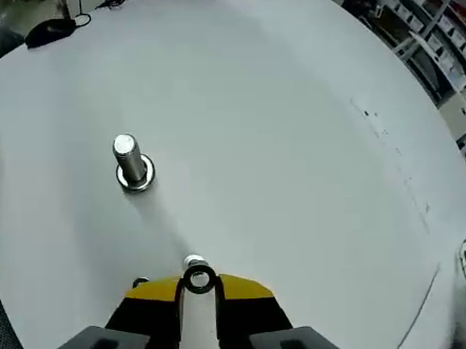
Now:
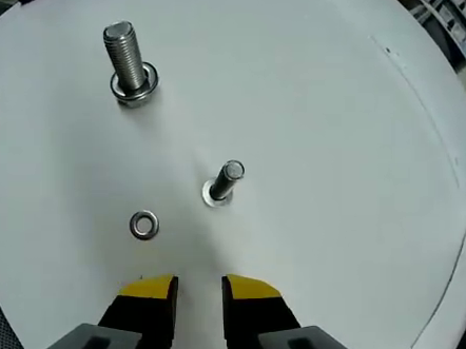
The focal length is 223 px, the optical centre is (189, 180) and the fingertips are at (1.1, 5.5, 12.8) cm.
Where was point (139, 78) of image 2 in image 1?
[140, 173]
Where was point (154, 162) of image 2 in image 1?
[151, 244]
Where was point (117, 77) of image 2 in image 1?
[122, 170]
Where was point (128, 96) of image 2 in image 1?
[130, 186]
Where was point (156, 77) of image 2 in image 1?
[153, 170]
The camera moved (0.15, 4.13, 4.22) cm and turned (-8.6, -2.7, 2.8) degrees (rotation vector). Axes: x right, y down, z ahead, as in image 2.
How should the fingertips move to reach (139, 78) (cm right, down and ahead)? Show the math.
Same point in image 1: (140, 173)
Lens distortion: too large to triangulate
Estimated depth ≈ 14.1 cm
Right of the camera ≈ -3.5 cm
Down from the camera ≈ -7.1 cm
Offset = (right, down, depth) - fingertips = (-3.5, -7.1, 14.1) - (1.1, 5.5, 12.8) = (-4.6, -12.6, 1.3) cm
Is that point where the fingertips would close? no
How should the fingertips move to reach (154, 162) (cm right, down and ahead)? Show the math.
Same point in image 1: (151, 244)
Lens distortion: too large to triangulate
Estimated depth ≈ 15.2 cm
Right of the camera = (x - centre x) · depth / focal length = (154 - 189) · 15.2 / 223 = -2.4 cm
Down from the camera = (y - centre y) · depth / focal length = (162 - 180) · 15.2 / 223 = -1.2 cm
Offset = (right, down, depth) - fingertips = (-2.4, -1.2, 15.2) - (1.1, 5.5, 12.8) = (-3.5, -6.7, 2.4) cm
Is that point where the fingertips would close? no
